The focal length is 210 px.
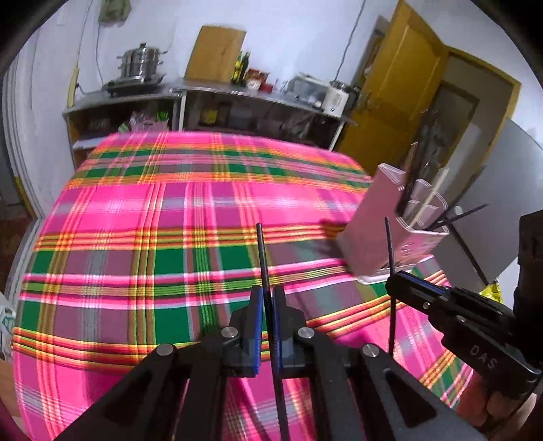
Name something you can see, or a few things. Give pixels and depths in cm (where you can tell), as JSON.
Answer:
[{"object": "holder", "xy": [377, 231], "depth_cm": 24.7}, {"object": "steel pot", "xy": [143, 63]}, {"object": "yellow door", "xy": [400, 102], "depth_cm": 118.6}, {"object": "thin black chopstick", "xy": [262, 251]}, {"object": "plaid tablecloth", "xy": [170, 237], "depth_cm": 23.9}, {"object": "metal counter", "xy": [238, 93], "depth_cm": 92.5}]

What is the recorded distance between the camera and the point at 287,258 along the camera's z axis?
27.0 cm

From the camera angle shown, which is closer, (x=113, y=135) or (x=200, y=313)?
(x=200, y=313)

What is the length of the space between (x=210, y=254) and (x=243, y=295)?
6.5 centimetres

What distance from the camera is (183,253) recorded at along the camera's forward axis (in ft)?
0.758

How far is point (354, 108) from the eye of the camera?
1.191 metres

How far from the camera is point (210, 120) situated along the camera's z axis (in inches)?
49.49

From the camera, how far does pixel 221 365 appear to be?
2.48 inches

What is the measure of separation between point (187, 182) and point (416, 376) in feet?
1.519

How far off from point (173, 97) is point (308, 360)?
1.170m

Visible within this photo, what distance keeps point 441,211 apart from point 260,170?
0.347m

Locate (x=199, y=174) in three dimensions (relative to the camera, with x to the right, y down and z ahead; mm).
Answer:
(-123, -111, 341)

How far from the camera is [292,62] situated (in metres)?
1.147

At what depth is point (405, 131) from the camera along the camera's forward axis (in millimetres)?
1442

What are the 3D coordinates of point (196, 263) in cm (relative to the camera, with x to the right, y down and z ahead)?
(-8.4, 2.9, 22.8)

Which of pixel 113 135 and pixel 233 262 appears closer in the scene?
pixel 233 262

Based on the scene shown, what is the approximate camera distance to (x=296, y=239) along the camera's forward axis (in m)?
0.296
